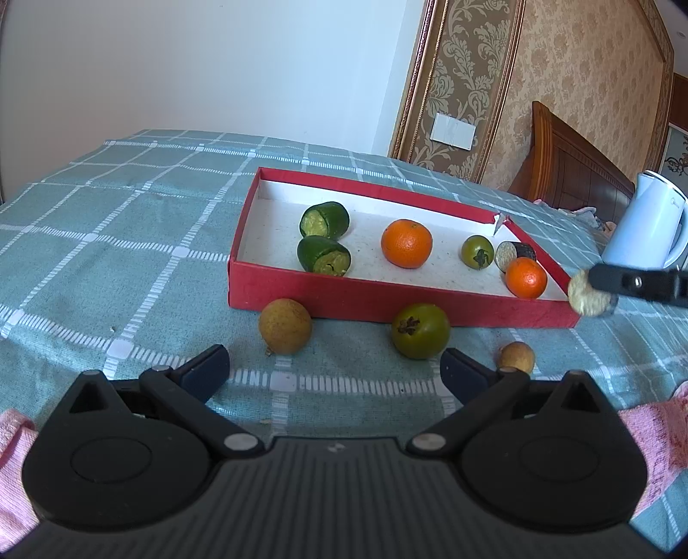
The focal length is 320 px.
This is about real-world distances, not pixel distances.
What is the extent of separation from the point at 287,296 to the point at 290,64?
0.782 metres

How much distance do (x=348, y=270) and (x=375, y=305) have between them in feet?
0.195

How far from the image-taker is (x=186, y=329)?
0.532 feet

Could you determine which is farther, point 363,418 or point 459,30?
point 459,30

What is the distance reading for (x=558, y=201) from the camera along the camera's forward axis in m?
1.142

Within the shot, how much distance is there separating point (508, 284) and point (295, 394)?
0.751 feet

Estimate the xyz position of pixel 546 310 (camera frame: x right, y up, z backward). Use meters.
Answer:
(0.171, -0.032, -0.217)

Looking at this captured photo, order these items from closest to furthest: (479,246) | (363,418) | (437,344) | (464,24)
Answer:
(363,418)
(437,344)
(479,246)
(464,24)

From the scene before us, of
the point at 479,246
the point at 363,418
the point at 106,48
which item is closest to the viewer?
the point at 363,418

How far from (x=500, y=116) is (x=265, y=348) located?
3.673 ft

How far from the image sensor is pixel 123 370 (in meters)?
0.127

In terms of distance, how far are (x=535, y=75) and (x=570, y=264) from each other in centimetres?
99.9

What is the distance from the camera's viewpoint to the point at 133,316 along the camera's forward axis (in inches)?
6.23

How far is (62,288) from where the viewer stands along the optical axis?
6.09 inches

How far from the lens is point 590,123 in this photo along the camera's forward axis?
1140 millimetres

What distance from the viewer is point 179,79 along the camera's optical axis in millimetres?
639

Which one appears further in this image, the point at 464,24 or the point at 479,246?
the point at 464,24

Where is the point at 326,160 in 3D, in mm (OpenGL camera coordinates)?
(-14, 192, -530)

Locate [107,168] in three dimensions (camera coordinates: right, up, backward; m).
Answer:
(-0.310, 0.140, -0.340)

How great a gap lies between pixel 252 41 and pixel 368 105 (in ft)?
1.262

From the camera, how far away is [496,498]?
3.9 centimetres

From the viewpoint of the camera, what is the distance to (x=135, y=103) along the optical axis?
628 millimetres
